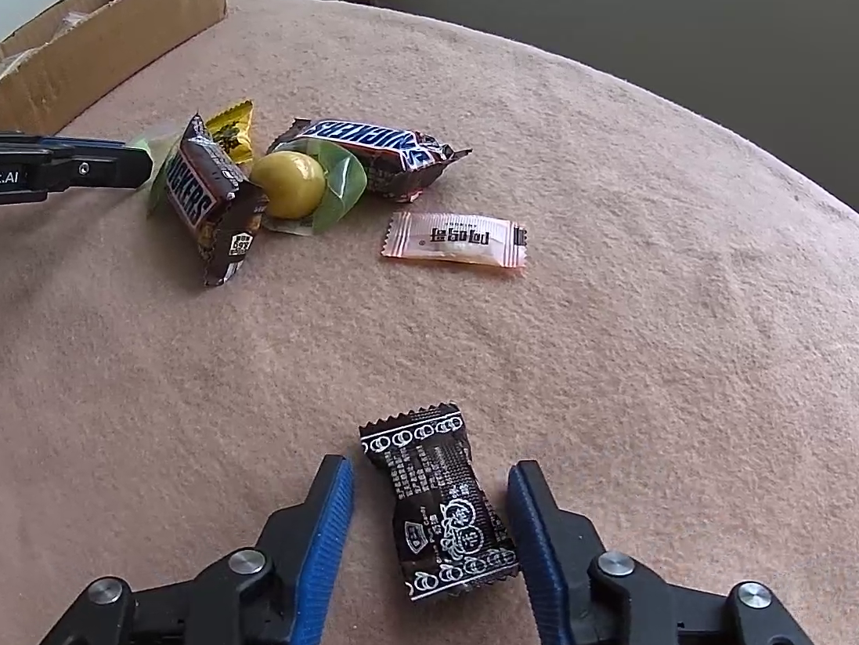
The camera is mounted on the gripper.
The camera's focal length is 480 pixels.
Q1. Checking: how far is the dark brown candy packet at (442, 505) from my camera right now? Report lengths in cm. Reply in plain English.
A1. The distance between the lens and the dark brown candy packet at (442, 505) is 11.2 cm.

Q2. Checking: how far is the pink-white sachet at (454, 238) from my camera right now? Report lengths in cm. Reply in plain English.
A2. The distance between the lens and the pink-white sachet at (454, 238) is 16.3 cm.

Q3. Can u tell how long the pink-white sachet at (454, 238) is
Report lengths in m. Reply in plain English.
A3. The longest side of the pink-white sachet at (454, 238) is approximately 0.051 m.

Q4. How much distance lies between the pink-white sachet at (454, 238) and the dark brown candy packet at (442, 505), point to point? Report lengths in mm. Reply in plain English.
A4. The real-world distance between the pink-white sachet at (454, 238) and the dark brown candy packet at (442, 505) is approximately 91 mm.

